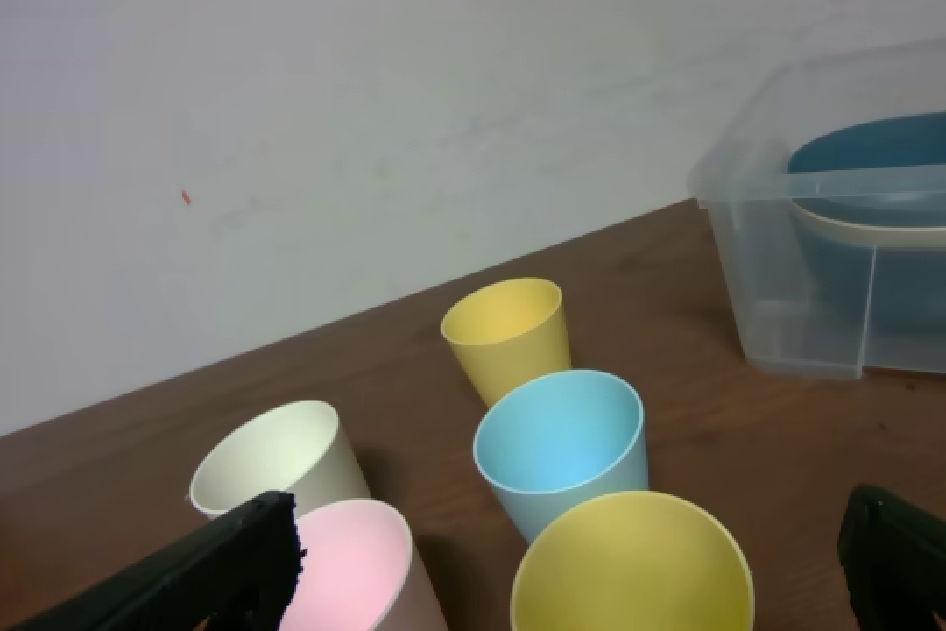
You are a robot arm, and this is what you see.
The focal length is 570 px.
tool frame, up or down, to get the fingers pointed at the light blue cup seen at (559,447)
down
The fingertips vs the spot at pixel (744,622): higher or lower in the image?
higher
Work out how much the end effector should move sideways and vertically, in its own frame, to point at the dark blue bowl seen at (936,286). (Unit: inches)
7.6 inches to the right, 1.6 inches down
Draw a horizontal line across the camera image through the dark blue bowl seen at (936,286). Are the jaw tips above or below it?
below
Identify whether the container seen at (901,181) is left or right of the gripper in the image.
right
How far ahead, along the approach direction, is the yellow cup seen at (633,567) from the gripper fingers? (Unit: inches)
3.2 inches
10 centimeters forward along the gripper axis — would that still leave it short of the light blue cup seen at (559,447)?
yes
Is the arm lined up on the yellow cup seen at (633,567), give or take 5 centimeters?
no
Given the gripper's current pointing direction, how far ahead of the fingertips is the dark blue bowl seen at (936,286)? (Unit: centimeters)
19.4 centimeters
